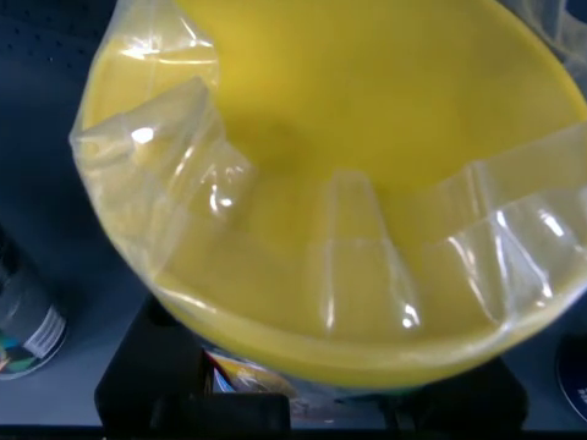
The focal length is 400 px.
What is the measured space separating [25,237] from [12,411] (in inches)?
4.95

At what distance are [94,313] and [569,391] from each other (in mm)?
312

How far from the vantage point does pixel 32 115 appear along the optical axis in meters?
0.346

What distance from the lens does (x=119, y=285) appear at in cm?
27.1

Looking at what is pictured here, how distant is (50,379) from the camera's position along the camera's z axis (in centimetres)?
23.3

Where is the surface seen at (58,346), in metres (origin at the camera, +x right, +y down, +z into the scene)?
(-0.148, 0.080, 0.236)

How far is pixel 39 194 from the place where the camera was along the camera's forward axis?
305 millimetres

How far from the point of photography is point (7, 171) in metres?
0.314

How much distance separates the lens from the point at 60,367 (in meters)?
0.237

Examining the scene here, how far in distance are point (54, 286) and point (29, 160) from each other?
0.411 feet

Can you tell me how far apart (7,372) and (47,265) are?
0.274 ft

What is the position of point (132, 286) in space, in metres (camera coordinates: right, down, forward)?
(-0.114, 0.047, 0.270)

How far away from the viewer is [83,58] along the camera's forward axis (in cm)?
35.5

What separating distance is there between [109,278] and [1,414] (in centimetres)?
10.1

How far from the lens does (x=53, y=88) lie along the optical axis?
1.199 feet

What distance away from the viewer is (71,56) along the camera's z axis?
0.359 meters

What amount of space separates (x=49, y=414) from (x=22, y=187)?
0.603 ft

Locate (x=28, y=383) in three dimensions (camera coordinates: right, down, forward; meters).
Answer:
(-0.164, 0.101, 0.230)
